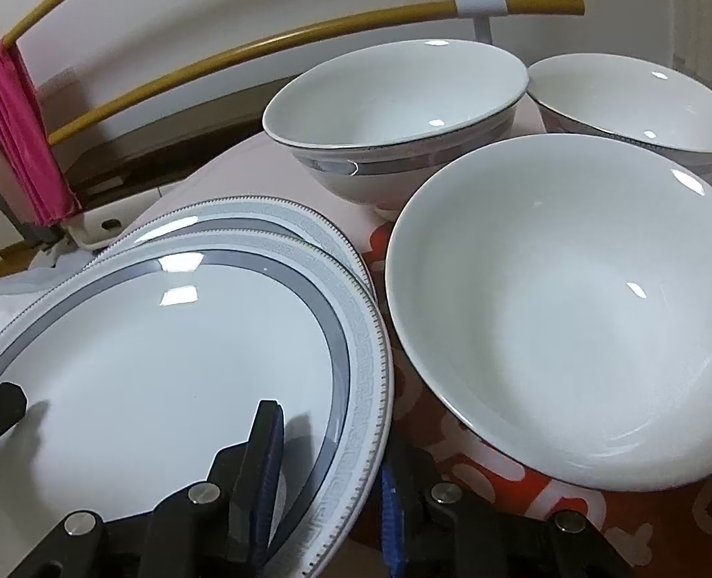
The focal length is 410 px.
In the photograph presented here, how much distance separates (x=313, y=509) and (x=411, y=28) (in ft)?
4.644

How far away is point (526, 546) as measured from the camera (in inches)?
2.46

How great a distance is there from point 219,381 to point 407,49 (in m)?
0.201

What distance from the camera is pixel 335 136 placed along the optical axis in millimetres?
207

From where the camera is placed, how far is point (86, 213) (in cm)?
137.0

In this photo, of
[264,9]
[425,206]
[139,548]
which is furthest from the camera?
[264,9]

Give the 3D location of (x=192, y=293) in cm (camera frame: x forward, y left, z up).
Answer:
(17.7, 7.4, -0.2)

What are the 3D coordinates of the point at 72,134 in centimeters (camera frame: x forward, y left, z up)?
(111.7, 97.4, 56.0)

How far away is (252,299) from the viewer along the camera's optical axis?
161mm

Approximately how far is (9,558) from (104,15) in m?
1.681

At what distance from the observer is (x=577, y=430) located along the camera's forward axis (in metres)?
0.107

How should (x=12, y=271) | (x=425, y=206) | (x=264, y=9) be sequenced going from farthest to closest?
1. (x=12, y=271)
2. (x=264, y=9)
3. (x=425, y=206)

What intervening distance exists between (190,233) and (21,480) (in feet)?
0.480

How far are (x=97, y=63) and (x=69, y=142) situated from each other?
17.28 inches

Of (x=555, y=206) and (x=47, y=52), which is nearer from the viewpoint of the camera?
(x=555, y=206)

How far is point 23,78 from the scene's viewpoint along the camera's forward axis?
3.217ft

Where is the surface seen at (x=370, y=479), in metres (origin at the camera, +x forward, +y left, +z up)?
(0.087, -0.004, -0.043)

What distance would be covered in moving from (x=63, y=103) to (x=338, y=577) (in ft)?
6.420

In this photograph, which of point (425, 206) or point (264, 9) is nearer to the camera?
point (425, 206)

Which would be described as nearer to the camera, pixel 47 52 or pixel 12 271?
pixel 47 52

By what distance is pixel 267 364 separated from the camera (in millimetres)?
144

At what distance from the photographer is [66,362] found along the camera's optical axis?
0.553 ft

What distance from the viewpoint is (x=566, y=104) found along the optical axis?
0.178 meters
